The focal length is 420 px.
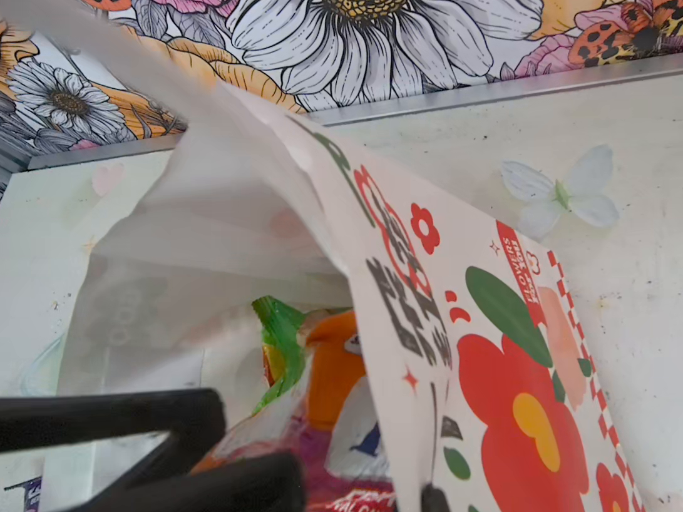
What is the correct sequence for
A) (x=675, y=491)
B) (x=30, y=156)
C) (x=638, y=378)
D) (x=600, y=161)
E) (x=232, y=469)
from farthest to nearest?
(x=30, y=156)
(x=600, y=161)
(x=638, y=378)
(x=675, y=491)
(x=232, y=469)

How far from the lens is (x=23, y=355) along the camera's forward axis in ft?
1.872

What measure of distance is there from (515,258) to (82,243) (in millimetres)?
570

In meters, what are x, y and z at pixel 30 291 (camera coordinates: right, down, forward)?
(-0.379, 0.043, 0.612)

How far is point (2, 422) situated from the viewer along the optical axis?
0.111 metres

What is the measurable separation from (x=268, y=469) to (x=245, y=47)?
19.02 inches

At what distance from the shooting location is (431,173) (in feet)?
1.424

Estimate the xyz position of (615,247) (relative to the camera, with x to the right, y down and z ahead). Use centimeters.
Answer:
(23.8, -0.6, 32.9)

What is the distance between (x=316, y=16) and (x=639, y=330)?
407 mm

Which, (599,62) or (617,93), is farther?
(599,62)

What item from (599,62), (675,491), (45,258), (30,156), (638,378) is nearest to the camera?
(675,491)

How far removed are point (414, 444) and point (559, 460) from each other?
11.6 centimetres

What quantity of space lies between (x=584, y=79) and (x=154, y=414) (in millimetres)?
469

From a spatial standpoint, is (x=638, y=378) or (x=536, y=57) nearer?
(x=638, y=378)

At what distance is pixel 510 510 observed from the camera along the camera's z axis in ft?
0.398

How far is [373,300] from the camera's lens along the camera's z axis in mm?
94

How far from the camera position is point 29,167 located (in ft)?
2.472

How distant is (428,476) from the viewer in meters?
0.087

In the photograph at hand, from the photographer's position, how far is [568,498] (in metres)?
0.153

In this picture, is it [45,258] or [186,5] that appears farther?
[45,258]

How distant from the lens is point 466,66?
457mm

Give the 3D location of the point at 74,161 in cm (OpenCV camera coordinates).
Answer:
(-37.5, -12.7, 70.3)

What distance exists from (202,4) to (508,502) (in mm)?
488
